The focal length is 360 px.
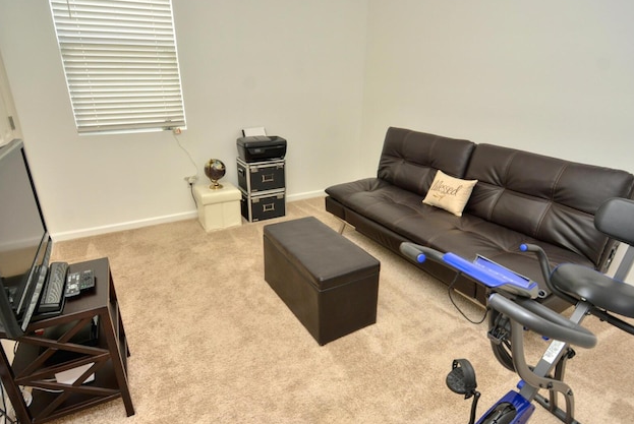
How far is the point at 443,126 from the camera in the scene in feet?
11.1

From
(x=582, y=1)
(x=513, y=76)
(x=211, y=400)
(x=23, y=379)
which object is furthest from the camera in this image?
(x=513, y=76)

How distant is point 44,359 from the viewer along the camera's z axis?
138 cm

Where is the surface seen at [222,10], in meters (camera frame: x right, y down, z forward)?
(-0.85, -1.81, 3.27)

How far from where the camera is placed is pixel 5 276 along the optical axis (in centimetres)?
116

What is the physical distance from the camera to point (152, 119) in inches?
129

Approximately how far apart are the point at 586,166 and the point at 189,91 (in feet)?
10.3

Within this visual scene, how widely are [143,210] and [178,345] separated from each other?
1858 mm

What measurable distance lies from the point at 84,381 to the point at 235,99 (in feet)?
8.91

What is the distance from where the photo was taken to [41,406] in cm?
153

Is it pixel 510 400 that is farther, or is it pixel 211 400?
pixel 211 400

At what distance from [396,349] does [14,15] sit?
3.45 meters

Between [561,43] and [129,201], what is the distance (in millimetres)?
3667

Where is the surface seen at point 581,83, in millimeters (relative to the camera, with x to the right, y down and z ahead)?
(1736, -842, 2392)

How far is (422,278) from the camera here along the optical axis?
8.91ft

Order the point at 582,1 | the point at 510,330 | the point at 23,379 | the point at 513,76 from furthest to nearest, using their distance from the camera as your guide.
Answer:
1. the point at 513,76
2. the point at 582,1
3. the point at 23,379
4. the point at 510,330

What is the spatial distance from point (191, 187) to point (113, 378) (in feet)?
7.32

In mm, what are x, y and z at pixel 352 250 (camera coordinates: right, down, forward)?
(211, 230, 2165)

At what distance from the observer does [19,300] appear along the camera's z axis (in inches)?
47.8

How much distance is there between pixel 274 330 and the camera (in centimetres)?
214

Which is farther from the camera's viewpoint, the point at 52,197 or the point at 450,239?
the point at 52,197

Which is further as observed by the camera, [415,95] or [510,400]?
[415,95]

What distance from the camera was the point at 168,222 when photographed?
3623 millimetres
